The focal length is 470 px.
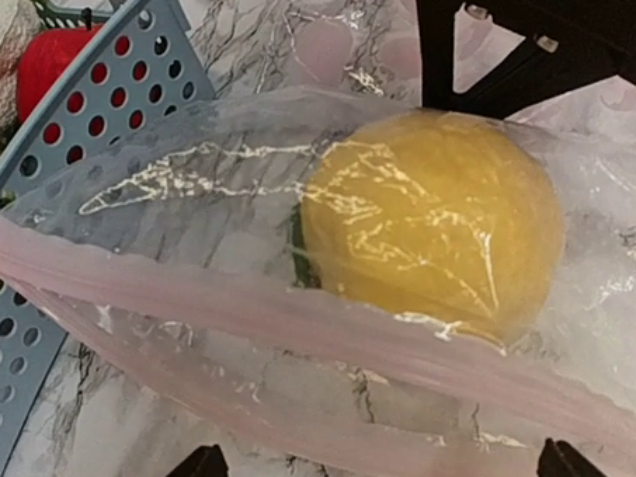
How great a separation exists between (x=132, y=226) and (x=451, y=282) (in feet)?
0.485

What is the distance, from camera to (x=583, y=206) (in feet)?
0.542

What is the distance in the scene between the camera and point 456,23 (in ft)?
0.723

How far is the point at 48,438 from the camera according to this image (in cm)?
18.6

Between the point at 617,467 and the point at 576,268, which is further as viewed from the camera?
the point at 576,268

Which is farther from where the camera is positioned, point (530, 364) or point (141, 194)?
point (141, 194)

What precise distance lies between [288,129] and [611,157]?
0.143 meters

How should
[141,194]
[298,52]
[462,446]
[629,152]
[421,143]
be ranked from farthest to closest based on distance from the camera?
[298,52] → [141,194] → [629,152] → [462,446] → [421,143]

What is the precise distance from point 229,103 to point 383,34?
8.7cm

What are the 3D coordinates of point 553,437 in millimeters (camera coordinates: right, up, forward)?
(77, -68, 135)

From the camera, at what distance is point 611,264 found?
153mm

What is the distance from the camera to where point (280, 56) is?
241 mm

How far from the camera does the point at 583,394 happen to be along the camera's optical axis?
0.135 m

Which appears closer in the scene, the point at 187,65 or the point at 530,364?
the point at 530,364

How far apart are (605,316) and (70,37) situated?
0.241m

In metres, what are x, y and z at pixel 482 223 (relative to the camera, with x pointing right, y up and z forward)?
(0.039, 0.003, 0.107)

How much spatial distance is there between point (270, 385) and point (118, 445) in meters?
0.075

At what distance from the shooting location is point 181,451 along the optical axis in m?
0.169

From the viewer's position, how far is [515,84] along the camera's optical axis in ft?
0.434

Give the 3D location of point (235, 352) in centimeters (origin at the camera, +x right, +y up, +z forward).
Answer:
(-3.2, -4.4, 17.9)

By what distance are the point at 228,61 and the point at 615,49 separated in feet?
0.703

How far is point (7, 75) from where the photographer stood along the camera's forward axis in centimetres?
18.6

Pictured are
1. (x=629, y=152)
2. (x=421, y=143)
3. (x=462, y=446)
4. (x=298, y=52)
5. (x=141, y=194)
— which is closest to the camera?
(x=421, y=143)
